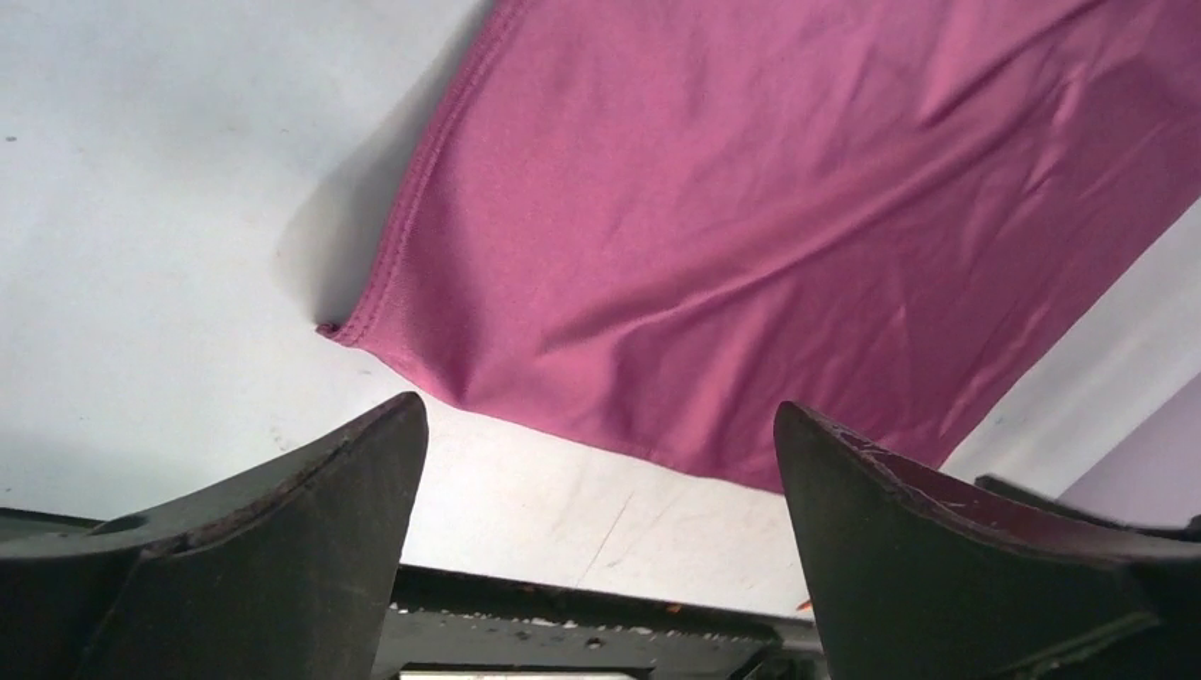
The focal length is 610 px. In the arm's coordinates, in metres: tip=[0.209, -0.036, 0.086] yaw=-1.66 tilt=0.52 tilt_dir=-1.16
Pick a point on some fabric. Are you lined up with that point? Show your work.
Fabric: at (756, 204)
Where the gripper would land: (495, 274)
Gap right in the picture: about 0.109 m
Gap up in the picture: about 0.004 m
Picture right, in the arm's axes = (cos(yaw), sin(yaw)) = (cos(-1.66), sin(-1.66)) = (-0.089, -0.996)
Picture up, in the arm's axes = (-sin(yaw), cos(yaw)) = (0.996, -0.089)
Move = gap right * picture right + gap up * picture up = 0.109 * (-0.089, -0.996) + 0.004 * (0.996, -0.089) = (-0.006, -0.109) m
Goal = tip + move = (0.209, -0.036) + (-0.006, -0.109) = (0.203, -0.145) m
Distance to move = sqrt((-0.006)^2 + (-0.109)^2) = 0.109 m
Lined up (within 0.02 m)? 0.109 >= 0.02, so no
